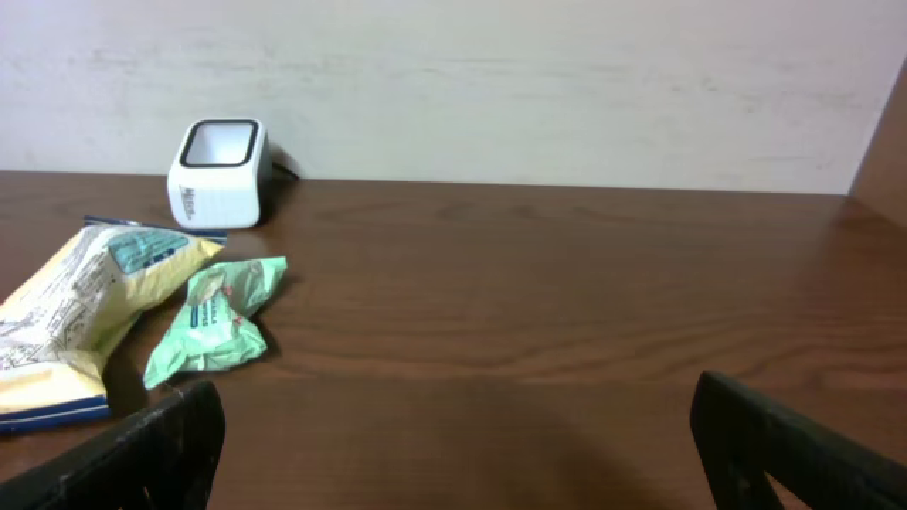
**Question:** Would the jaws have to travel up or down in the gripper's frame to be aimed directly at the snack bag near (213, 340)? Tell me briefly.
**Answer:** Move down.

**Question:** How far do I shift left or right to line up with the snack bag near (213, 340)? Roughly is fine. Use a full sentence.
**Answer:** Taken left-right from the claw, the snack bag near (213, 340) is located 16 cm to the left.

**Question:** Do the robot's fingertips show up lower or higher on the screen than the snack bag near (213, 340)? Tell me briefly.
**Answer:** The robot's fingertips are lower in the camera image.

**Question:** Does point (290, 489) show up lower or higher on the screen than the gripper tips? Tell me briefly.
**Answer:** Point (290, 489) is lower in the camera image.

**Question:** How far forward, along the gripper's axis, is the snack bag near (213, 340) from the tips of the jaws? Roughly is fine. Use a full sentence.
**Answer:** Ignoring sideways offset, the snack bag near (213, 340) is ahead of the fingertips along the approach axis by 18 cm.

